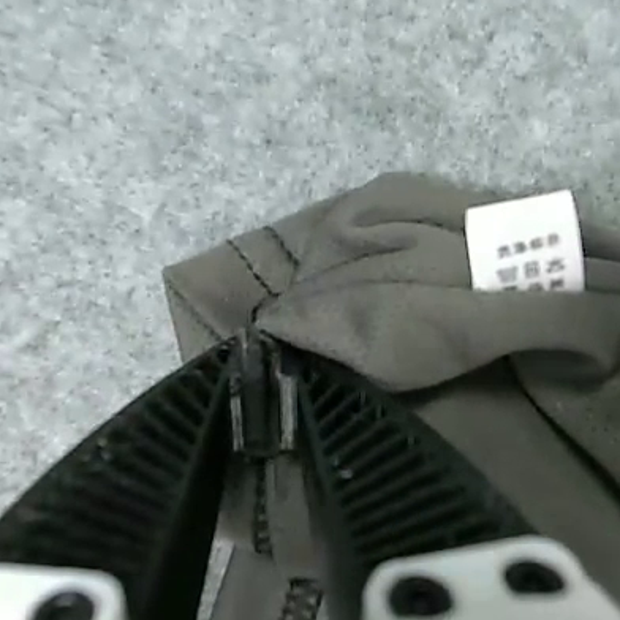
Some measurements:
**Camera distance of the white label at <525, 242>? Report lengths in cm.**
11.7 centimeters

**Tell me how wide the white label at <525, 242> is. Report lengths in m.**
0.018 meters

